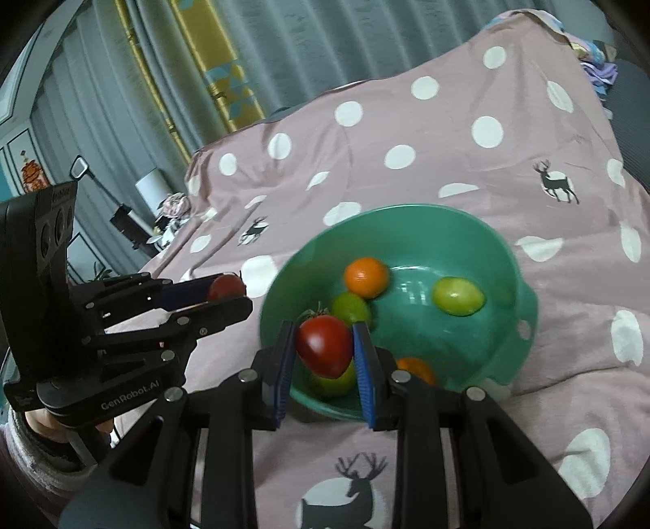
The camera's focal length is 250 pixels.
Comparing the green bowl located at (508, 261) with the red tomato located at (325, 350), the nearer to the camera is the red tomato.
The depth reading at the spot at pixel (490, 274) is 7.0 inches.
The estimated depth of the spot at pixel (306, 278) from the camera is 10.1 inches.
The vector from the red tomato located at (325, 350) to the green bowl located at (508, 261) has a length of 5.5 inches.
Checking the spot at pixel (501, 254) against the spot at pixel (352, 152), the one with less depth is the spot at pixel (501, 254).
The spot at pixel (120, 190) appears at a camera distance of 49.9 inches.
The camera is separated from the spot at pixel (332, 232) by 10.3 inches.
